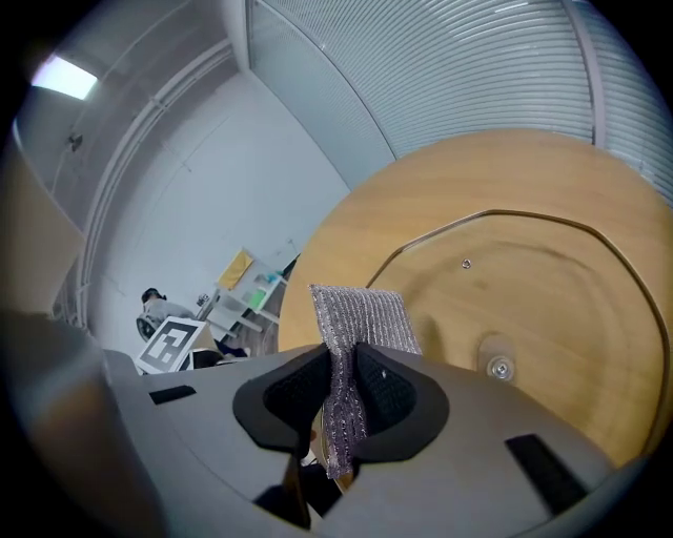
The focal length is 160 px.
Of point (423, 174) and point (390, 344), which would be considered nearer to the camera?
point (390, 344)

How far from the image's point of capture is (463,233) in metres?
0.21

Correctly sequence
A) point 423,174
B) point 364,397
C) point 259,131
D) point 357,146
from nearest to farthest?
point 364,397 < point 423,174 < point 357,146 < point 259,131

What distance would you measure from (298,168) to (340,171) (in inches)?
20.29

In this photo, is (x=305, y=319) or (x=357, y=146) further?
(x=357, y=146)

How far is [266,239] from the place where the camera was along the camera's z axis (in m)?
2.01

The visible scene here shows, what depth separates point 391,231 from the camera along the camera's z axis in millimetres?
327

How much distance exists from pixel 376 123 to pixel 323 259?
98.2cm

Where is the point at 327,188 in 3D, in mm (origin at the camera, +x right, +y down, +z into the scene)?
(-188, -1027, 1926)

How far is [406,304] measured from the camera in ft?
0.69

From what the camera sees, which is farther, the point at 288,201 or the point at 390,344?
the point at 288,201

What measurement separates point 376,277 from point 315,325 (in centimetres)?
14.6

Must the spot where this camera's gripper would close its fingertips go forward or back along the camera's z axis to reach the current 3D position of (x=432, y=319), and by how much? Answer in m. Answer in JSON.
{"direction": "forward", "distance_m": 0.068}

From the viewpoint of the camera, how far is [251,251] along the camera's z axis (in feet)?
6.61

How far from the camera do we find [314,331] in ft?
0.93

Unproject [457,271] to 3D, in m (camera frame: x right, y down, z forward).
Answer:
(0.157, 0.005, 0.188)

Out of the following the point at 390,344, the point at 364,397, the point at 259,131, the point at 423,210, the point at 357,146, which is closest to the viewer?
the point at 364,397

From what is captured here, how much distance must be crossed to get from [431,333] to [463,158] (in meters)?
0.48

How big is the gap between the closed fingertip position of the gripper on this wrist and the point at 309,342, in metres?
0.19

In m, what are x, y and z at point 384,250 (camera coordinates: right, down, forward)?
(0.083, -0.034, 0.307)

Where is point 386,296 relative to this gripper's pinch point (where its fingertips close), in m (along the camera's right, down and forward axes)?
(0.043, -0.030, 0.018)

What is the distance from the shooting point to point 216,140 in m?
1.26

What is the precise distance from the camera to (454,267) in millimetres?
195

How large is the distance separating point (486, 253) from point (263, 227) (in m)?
2.21

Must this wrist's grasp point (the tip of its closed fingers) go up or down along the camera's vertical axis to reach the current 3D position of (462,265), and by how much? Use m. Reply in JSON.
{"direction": "up", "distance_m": 0.056}

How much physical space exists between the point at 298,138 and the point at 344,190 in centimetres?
87.5

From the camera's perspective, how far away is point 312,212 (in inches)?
80.11
